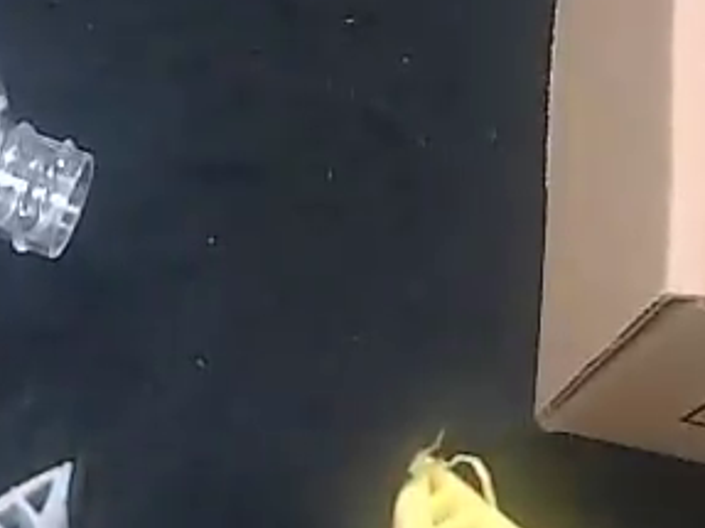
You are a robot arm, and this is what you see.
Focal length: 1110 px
whether pixel (494, 62) is farther from the viewer than the box seen at (666, 182)
(yes/no) Answer: Yes
Given 5 inches, is pixel (408, 25) nearer the camera than that? (yes/no) Answer: No
How far is pixel (214, 293) from me, looking through this camera in inches? Number only. Answer: 8.1
Give me the depth of pixel (28, 303). I need it in inches. Number only. Answer: 7.7
Where along the depth axis is pixel (394, 62), counting from the camera in inches? Number only. Answer: 9.6
Find the distance between pixel (155, 124) and the camera. I need it in inches. Number only. Answer: 8.7
